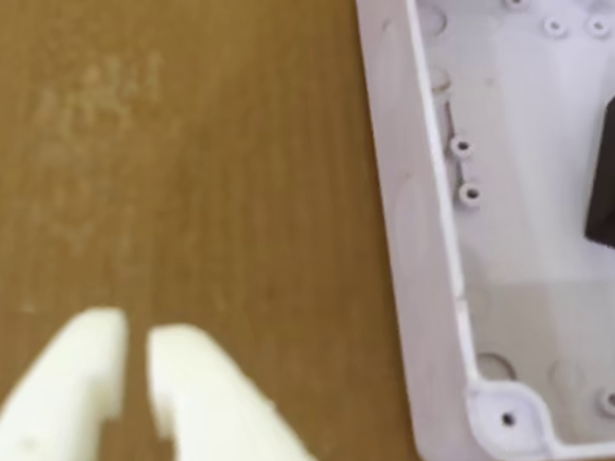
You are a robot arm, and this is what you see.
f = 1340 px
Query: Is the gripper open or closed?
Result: The gripper looks nearly closed, with just a small gap between its fingertips.
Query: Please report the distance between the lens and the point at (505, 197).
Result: around 260 millimeters
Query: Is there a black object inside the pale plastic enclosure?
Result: Yes, part of a black object is visible inside it.
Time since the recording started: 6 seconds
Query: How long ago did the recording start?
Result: 6 seconds ago
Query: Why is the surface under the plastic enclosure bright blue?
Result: The surface is not blue; it is brown.
